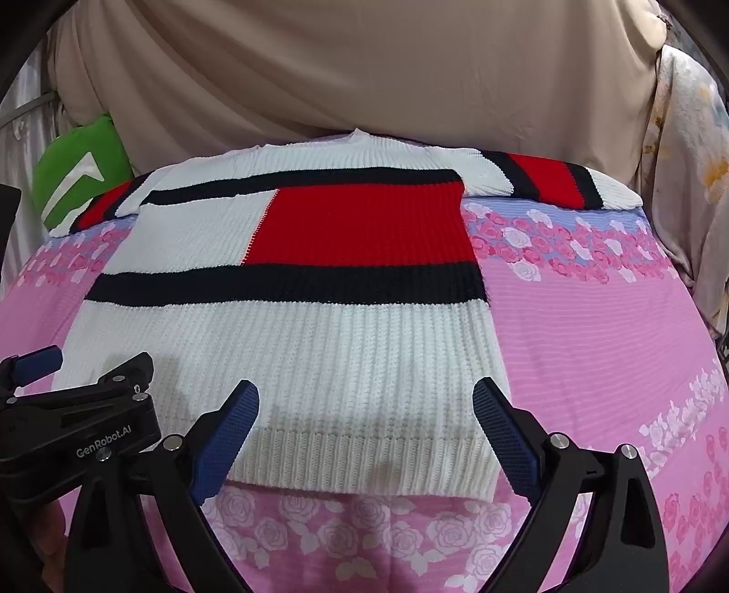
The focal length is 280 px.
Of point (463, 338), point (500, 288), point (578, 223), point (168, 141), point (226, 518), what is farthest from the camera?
point (168, 141)

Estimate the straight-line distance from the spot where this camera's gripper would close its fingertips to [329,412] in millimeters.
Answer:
59

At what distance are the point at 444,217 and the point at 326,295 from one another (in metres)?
0.171

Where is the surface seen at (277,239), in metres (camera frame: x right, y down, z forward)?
(-0.093, -0.070, 0.281)

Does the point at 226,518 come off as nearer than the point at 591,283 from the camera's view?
Yes

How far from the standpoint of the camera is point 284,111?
0.442 metres

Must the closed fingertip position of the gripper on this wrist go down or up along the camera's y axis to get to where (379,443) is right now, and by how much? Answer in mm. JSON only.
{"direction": "down", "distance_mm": 48}

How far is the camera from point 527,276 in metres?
0.263

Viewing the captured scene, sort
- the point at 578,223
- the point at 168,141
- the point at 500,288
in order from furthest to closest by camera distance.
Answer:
the point at 168,141, the point at 578,223, the point at 500,288

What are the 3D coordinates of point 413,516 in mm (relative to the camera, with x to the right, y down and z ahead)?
(29, 129, 136)

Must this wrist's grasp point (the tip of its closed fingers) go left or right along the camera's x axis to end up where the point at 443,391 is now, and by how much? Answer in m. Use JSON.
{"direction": "right", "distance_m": 0.051}

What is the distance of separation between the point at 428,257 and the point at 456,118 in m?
0.354

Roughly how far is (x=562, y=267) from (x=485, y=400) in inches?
10.35

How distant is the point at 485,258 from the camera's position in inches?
10.89

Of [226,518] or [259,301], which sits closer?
[226,518]

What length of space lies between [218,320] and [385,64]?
44.7 cm

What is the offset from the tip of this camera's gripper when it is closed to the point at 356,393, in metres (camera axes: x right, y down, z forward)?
(-0.007, 0.021, 0.051)

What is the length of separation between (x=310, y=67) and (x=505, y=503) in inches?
23.87

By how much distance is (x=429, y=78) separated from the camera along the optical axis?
1.144 feet

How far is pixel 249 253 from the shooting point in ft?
0.881

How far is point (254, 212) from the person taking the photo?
1.036ft

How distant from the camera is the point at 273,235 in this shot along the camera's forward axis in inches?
11.24

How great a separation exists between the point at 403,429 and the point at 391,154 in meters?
0.415

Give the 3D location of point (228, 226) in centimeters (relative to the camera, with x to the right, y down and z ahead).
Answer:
(-16.5, -9.7, 30.2)

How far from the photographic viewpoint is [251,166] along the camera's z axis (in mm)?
399

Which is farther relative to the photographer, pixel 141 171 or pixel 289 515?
pixel 141 171

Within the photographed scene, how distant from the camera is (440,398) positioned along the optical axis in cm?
17.5
